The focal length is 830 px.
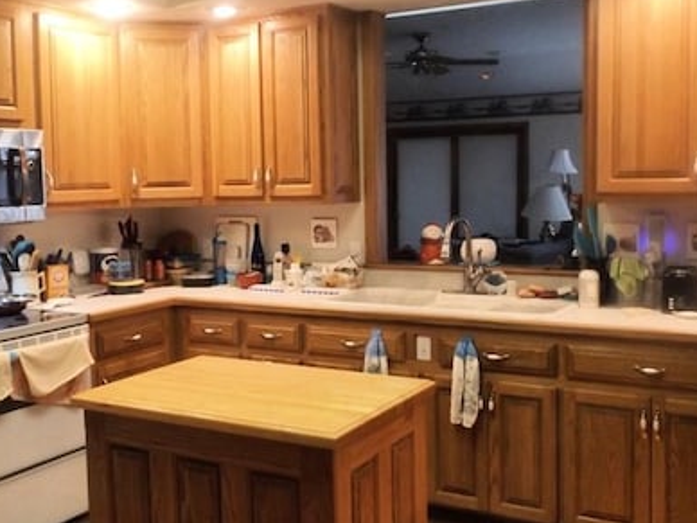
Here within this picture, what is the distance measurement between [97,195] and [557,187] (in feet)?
15.3

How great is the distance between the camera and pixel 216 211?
4.62m

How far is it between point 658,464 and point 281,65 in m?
2.38

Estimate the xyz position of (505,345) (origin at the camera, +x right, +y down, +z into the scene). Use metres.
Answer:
(0.61, 0.33, 3.28)

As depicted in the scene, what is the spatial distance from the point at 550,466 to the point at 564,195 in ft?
14.3

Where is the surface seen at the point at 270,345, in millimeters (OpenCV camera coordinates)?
(-355, 381, 3761)

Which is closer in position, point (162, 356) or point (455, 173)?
point (162, 356)

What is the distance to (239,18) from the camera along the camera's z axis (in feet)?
13.3

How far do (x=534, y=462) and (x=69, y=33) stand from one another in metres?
2.76

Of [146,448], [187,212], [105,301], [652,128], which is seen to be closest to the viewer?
[146,448]

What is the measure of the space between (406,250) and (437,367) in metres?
1.36

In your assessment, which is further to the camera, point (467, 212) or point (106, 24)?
point (467, 212)

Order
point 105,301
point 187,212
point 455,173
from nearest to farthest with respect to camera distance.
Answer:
point 105,301, point 187,212, point 455,173

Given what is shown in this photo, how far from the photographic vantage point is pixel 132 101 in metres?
4.05

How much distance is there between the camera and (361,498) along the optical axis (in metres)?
2.06

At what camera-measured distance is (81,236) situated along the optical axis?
14.1 ft

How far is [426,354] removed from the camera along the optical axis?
11.3ft

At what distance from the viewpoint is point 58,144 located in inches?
148

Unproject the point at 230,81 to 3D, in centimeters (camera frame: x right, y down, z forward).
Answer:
(-59, -90, 411)

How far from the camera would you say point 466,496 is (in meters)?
3.42

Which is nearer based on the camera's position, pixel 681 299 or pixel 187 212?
pixel 681 299

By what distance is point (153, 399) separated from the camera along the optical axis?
7.13ft

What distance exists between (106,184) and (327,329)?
51.9 inches
